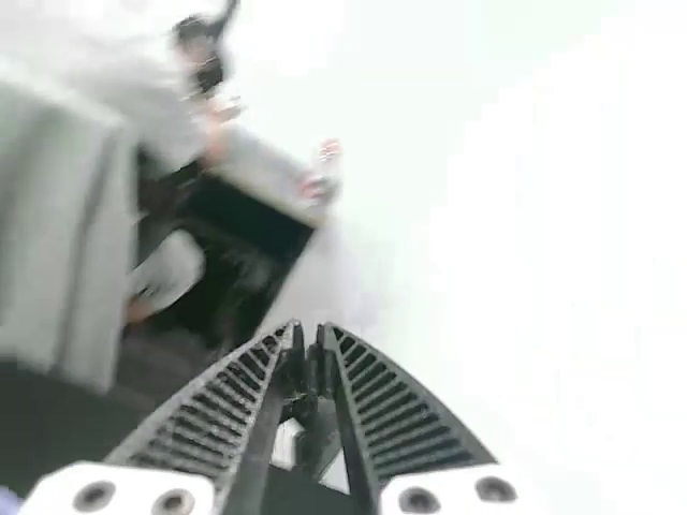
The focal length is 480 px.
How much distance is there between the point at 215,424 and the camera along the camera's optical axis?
0.304 feet

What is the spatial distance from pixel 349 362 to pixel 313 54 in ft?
6.06

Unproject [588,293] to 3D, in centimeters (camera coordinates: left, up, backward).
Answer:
(-36.9, -5.5, -75.4)

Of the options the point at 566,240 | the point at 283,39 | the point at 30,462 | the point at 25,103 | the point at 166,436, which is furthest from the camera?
the point at 283,39

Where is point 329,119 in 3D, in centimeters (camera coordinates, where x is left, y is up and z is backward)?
(8.6, 53.4, -186.7)

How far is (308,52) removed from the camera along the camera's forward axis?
178.4 cm

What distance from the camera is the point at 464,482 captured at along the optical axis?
0.07m

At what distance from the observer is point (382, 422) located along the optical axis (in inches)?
3.66

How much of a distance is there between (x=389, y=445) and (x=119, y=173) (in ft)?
2.30

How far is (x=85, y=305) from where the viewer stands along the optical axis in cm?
72.7

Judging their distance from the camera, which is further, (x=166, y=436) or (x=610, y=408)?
(x=610, y=408)

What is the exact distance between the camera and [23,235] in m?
0.67

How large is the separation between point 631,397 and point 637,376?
28mm

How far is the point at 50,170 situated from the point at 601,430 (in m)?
0.80

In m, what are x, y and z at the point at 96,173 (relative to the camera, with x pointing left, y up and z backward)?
(0.349, 0.116, -0.664)

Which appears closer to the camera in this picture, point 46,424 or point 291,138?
point 46,424

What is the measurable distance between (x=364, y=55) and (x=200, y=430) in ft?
6.11

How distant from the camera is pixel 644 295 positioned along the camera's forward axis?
668 mm

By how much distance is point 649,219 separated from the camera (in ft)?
2.36

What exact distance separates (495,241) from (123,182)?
2.390 feet

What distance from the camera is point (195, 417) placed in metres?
0.09

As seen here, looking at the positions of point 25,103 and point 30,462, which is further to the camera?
point 25,103

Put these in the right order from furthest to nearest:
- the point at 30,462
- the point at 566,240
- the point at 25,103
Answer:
the point at 566,240 → the point at 25,103 → the point at 30,462
